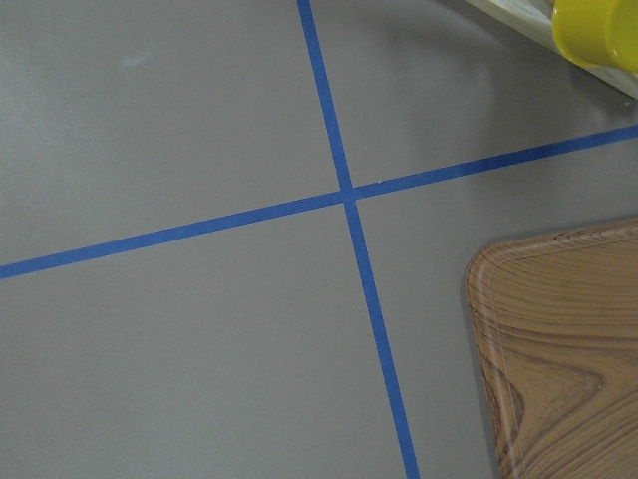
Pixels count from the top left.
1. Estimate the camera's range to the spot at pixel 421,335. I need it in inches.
14.3 in
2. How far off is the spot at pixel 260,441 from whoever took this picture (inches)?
14.1 in
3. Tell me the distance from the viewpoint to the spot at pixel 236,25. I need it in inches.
14.5 in
